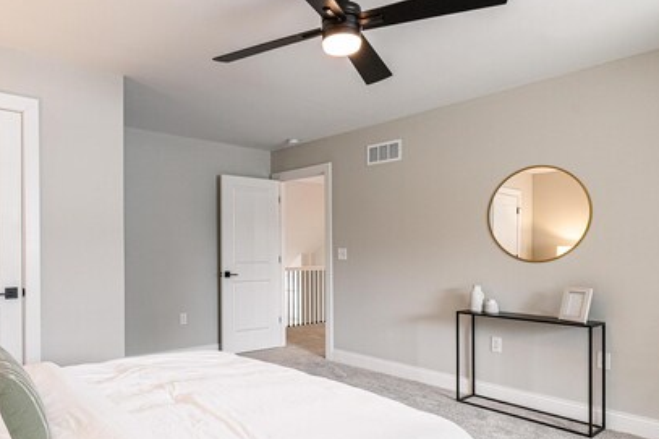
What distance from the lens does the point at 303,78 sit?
11.2 ft

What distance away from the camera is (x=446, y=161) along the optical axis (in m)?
4.23

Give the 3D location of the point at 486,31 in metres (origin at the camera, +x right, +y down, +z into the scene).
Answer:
(0.88, -1.07, 2.85)

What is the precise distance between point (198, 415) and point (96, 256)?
2.06m

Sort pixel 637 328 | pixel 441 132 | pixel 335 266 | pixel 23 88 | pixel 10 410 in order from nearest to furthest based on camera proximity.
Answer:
1. pixel 10 410
2. pixel 23 88
3. pixel 637 328
4. pixel 441 132
5. pixel 335 266

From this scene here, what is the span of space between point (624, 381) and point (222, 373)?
283 centimetres

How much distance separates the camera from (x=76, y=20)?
7.86ft

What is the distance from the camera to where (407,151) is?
449 cm

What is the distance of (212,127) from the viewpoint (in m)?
4.61

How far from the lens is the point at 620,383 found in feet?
10.8

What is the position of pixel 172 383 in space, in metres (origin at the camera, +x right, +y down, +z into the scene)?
(-0.61, 0.63, 1.65)

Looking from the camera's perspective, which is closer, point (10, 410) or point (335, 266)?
point (10, 410)

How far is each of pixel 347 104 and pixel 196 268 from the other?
97.3 inches

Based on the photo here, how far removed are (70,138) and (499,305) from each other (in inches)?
137

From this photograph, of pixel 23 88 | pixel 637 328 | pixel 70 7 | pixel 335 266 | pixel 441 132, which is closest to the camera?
pixel 70 7

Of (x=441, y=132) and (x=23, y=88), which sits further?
(x=441, y=132)

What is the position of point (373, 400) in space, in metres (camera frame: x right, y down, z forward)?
(0.15, 0.64, 1.59)

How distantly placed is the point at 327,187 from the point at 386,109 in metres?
1.21

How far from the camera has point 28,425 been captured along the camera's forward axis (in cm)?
94

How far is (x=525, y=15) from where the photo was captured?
2.69 meters

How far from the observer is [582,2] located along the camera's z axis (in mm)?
2602

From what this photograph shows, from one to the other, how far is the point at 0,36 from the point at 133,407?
242 cm

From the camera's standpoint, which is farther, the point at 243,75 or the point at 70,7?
the point at 243,75
